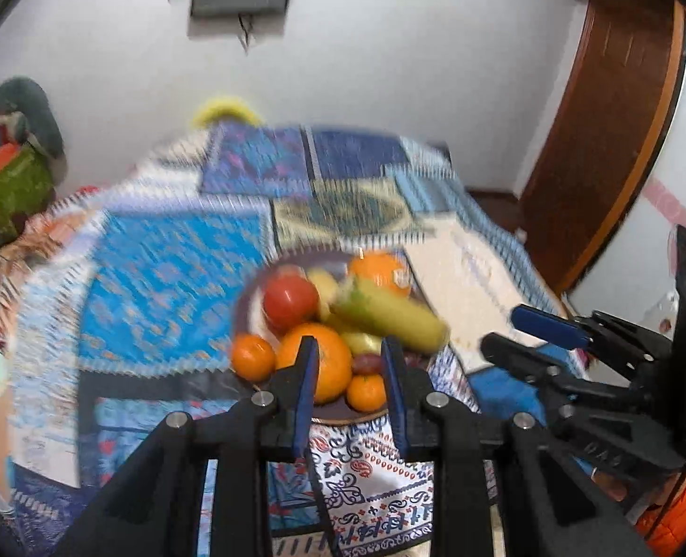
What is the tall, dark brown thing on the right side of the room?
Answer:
It is a wooden door.
Where along the depth axis is the surface at (470, 194), counting from the camera, in centimeters?
Answer:
approximately 187.9 cm
please estimate depth for the surface at (423, 262)
[centimeters]
Answer:
approximately 37.6 cm
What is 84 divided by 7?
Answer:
It is 12.
whats closer to the camera the surface at (413, 118) or the surface at (387, 173)
Answer:
the surface at (387, 173)
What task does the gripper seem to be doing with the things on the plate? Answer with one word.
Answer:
Grasping
Give me the range from the camera to the patterned tabletop at (163, 269). [centimeters]
Answer:
approximately 28.7 cm
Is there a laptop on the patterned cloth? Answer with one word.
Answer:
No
